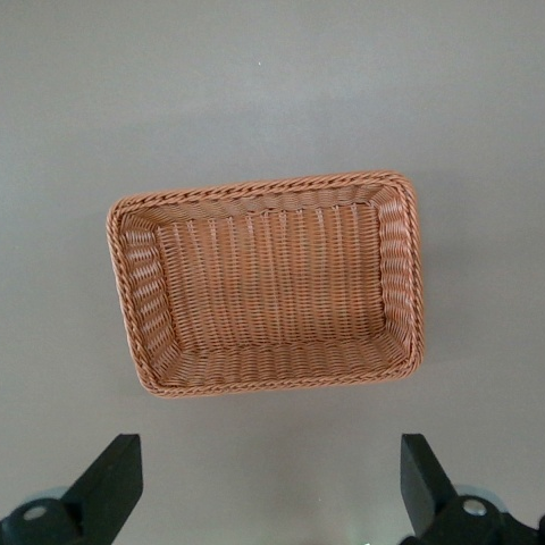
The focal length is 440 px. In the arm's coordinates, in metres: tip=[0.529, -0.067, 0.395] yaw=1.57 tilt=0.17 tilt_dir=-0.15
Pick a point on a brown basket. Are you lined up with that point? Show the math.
Brown basket: at (279, 284)
Spot straight below the gripper: (299, 248)
Gap right in the picture ≈ -0.025 m
Gap up in the picture ≈ -0.044 m
Picture right, in the arm's axes = (cos(yaw), sin(yaw)) = (cos(1.57), sin(1.57)) = (0.001, 1.000)
Picture up, in the arm's axes = (-sin(yaw), cos(yaw)) = (-1.000, 0.001)
Move = gap right × picture right + gap up × picture up = -0.025 × (0.001, 1.000) + (-0.044) × (-1.000, 0.001) = (0.044, -0.025) m
Goal = tip + move = (0.529, -0.067) + (0.044, -0.025) = (0.573, -0.092) m
Length of the move = √(0.044² + (-0.025)²) = 0.051 m
Lined up (within 0.02 m)? 0.051 ≥ 0.02, so no
